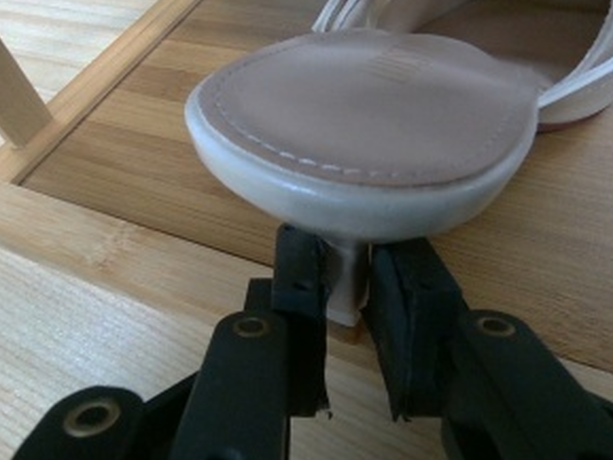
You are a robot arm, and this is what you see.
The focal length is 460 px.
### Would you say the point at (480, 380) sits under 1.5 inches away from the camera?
No.

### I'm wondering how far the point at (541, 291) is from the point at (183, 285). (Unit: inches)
4.0 inches.

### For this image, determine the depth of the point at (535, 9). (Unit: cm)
20.3 centimeters.

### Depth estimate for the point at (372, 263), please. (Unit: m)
0.095 meters.

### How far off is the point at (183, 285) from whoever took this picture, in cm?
13.5 centimeters.

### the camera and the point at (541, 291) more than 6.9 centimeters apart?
Yes.

